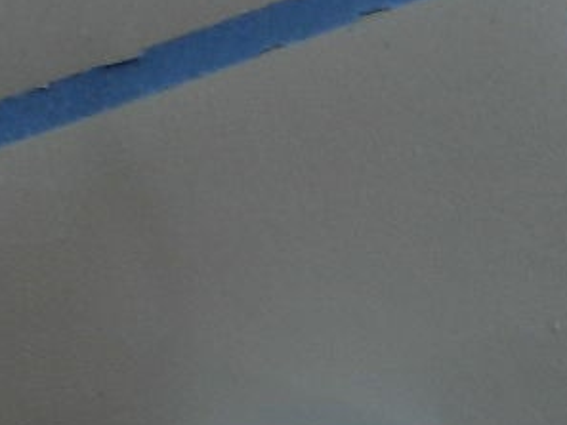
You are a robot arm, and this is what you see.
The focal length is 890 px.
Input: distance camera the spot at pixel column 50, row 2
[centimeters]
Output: 19.0 cm
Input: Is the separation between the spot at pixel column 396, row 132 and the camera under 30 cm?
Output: yes
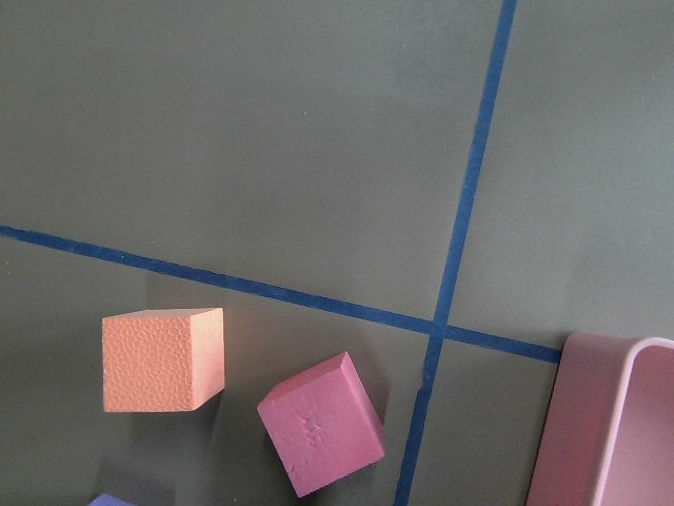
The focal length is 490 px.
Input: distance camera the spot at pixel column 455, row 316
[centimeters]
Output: 35.4 cm
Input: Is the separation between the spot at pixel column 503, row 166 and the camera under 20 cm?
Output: no
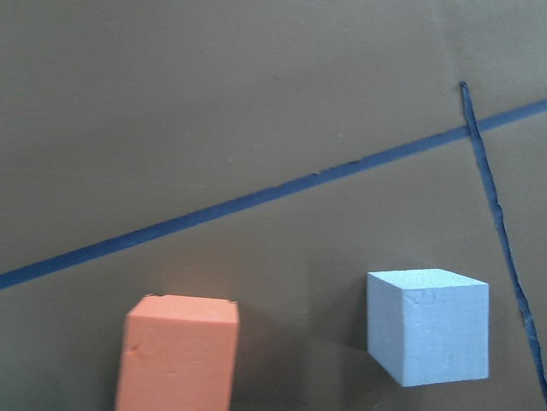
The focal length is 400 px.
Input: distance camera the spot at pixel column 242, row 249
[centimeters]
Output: 29.1 cm
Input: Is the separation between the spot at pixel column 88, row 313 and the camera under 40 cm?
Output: yes
